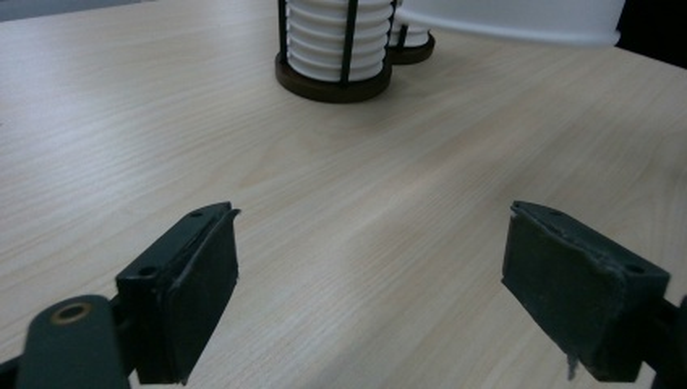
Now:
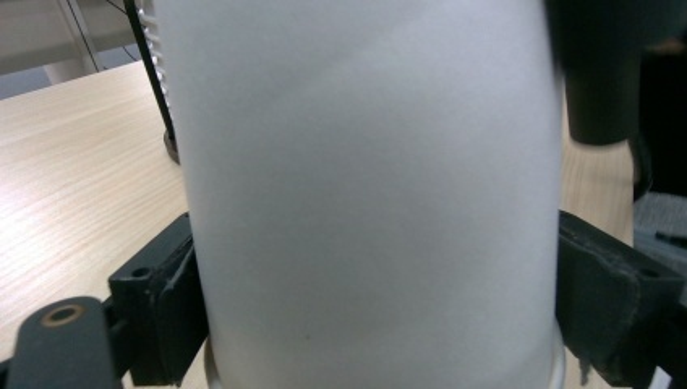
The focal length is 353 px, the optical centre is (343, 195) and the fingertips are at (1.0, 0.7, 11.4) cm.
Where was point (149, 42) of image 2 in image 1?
out of view
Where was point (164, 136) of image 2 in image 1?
[275, 59]
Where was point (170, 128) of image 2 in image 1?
[284, 51]
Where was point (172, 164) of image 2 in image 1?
[280, 88]
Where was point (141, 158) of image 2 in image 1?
[248, 78]
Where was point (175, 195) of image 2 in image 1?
[280, 117]
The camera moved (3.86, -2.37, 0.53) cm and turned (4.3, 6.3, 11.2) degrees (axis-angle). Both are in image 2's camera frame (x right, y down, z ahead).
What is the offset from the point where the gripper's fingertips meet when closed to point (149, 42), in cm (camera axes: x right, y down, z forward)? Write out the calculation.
Match in image 1: out of view, so can't triangulate
Depth by eye ≈ 25.0 cm
Right of the camera ≈ -13.9 cm
Down from the camera ≈ -10.9 cm
From the fingertips = (right, down, depth) - fingertips = (-13.9, -10.9, 25.0) - (1.0, 0.7, 11.4) = (-14.9, -11.6, 13.6) cm
Between the fingers? no
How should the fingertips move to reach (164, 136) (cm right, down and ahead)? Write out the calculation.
Match in image 1: (275, 59)
Lens distortion: small
Without the rotation = (275, 59) rotated by (-4.3, -6.3, -11.2) degrees = (213, 104)
Parallax in x = 213 - 164 = 49 px
Pixels from centre = 213 - 343 = -130 px
Depth = (focal length · move right - pixels from centre · move ahead) / parallax = (353 · 3.86 - (-130) · 0.53) / 49 = (1362.58 - (-68.9)) / 49 = 1431.48 / 49 = 29.2 cm
Right of the camera = (x - centre x) · depth / focal length = (164 - 343) · 29.2 / 353 = -14.8 cm
Down from the camera = (y - centre y) · depth / focal length = (136 - 195) · 29.2 / 353 = -4.9 cm
From the fingertips = (right, down, depth) - fingertips = (-14.8, -4.9, 29.2) - (1.0, 0.7, 11.4) = (-15.8, -5.6, 17.8) cm
Between the fingers? no
